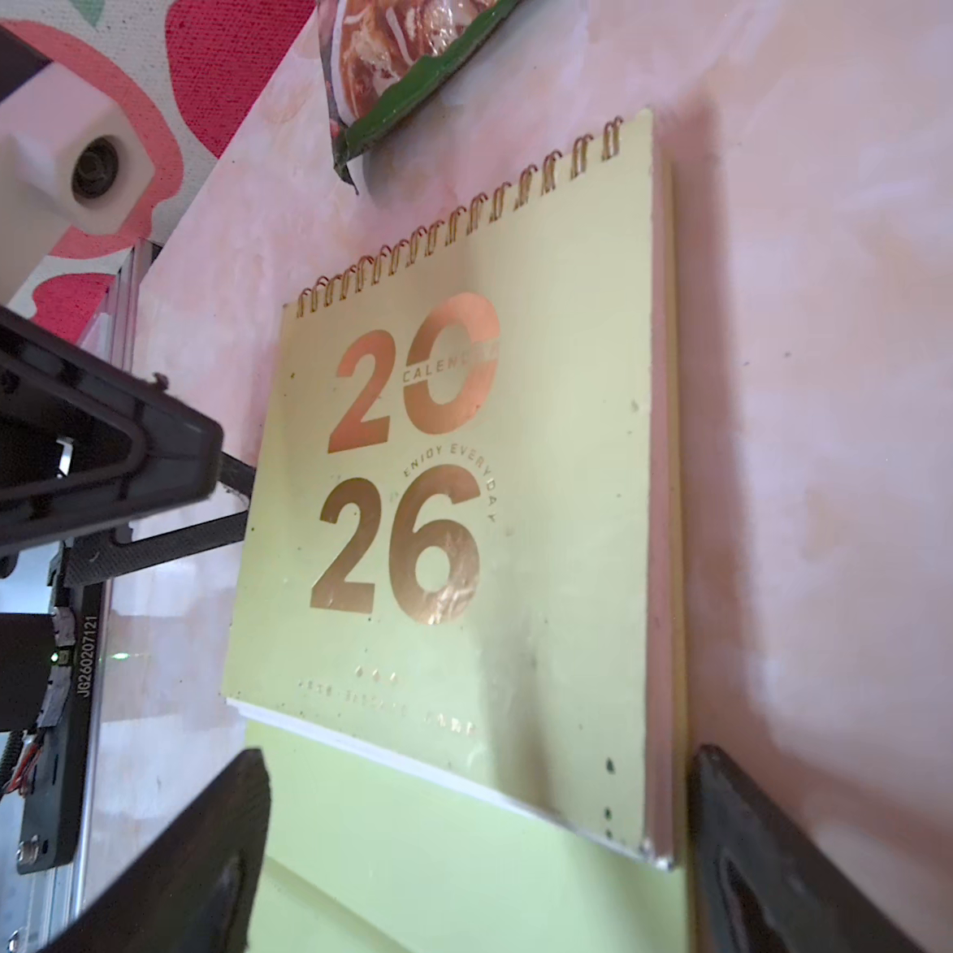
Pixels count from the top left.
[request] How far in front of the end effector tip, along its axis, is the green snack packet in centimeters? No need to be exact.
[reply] 17
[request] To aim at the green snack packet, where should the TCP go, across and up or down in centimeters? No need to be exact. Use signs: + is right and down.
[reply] -3, -13
